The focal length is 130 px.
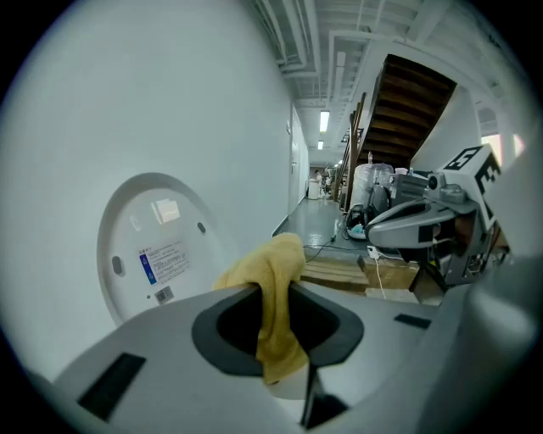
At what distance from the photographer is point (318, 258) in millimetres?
1282

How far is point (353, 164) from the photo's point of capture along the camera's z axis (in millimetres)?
2334

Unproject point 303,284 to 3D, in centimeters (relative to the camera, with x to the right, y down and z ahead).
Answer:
(2.6, 5.4, 9.6)

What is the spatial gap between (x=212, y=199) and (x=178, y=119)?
34.6 centimetres

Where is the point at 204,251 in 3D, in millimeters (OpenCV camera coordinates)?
(-227, 111, 400)

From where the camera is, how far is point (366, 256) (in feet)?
3.58

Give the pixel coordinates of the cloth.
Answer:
[271,267]

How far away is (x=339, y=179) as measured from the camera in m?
3.29

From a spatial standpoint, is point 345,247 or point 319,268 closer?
point 319,268

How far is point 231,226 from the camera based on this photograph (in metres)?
0.70

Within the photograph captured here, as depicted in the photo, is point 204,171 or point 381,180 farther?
point 381,180

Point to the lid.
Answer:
(148, 250)

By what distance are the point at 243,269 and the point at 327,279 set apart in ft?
3.71

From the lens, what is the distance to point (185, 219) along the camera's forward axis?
0.35 meters

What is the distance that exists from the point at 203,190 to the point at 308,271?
1064 millimetres

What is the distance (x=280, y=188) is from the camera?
159.9 centimetres

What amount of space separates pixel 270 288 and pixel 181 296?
372mm

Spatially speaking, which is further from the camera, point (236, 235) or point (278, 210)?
point (278, 210)

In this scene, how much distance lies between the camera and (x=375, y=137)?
5.524ft
